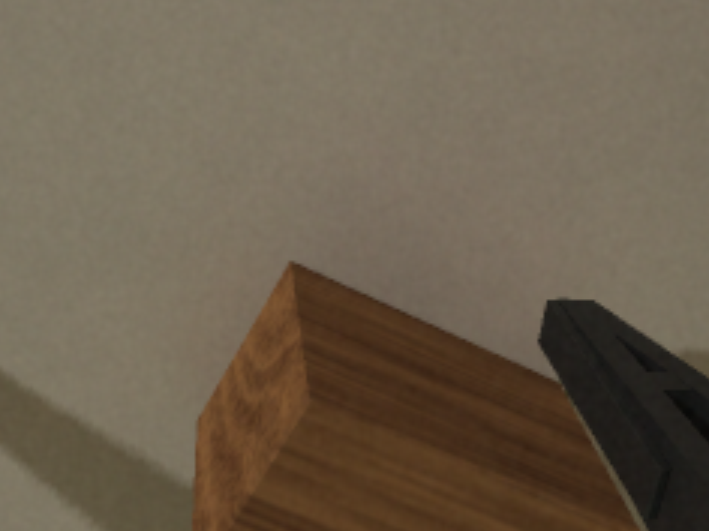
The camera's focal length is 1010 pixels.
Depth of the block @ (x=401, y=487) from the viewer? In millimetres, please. 118 mm
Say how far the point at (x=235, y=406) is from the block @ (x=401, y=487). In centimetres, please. 2.8 cm
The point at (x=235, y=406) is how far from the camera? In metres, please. 0.135 m
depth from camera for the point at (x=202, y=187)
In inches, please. 5.3 in
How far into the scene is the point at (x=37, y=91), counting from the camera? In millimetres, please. 127 mm
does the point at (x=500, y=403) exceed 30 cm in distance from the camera no
